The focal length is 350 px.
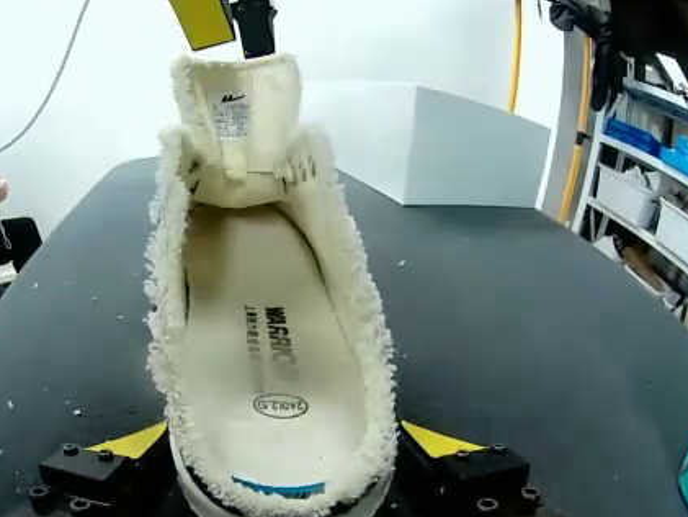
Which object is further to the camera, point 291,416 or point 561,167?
point 561,167

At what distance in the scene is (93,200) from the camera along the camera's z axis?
1.169 ft

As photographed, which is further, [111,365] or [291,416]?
[111,365]

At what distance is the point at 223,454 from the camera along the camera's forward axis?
78 mm

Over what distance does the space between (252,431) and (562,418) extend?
0.15 meters

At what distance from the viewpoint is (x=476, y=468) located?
69 mm

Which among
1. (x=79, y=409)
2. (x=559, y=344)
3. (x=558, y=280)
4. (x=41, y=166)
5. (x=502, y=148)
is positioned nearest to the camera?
(x=79, y=409)

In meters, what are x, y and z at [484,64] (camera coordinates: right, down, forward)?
(0.785, -1.051, 1.537)

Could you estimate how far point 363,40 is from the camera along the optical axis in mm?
1380

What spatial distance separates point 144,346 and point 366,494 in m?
0.13

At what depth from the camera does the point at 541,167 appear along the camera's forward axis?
1.581 ft

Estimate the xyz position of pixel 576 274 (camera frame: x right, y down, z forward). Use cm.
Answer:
(24.6, 0.6, 30.4)

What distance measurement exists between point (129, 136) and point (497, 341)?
5.245ft

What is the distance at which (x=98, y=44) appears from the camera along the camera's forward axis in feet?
3.31

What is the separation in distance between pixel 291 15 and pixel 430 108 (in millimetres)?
1311

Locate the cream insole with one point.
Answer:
(270, 347)

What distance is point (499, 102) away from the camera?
1.65 meters

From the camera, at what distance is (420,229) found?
13.12 inches
